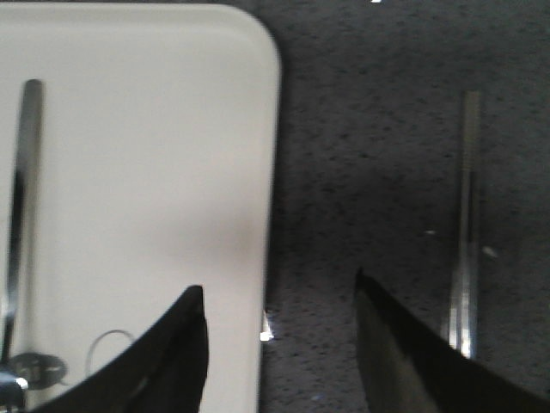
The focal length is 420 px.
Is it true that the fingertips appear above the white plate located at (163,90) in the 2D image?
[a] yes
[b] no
b
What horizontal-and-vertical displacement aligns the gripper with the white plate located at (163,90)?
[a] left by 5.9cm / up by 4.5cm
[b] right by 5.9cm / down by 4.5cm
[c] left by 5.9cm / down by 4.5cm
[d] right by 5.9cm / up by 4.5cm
a
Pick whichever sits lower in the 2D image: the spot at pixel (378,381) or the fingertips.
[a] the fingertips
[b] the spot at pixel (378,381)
b
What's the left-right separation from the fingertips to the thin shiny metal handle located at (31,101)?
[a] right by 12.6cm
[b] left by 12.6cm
b
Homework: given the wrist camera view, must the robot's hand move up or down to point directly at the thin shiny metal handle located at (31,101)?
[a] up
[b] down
a
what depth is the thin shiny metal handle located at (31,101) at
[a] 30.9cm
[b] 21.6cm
b
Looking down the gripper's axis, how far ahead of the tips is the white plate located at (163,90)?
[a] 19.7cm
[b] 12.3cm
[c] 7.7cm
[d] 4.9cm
b
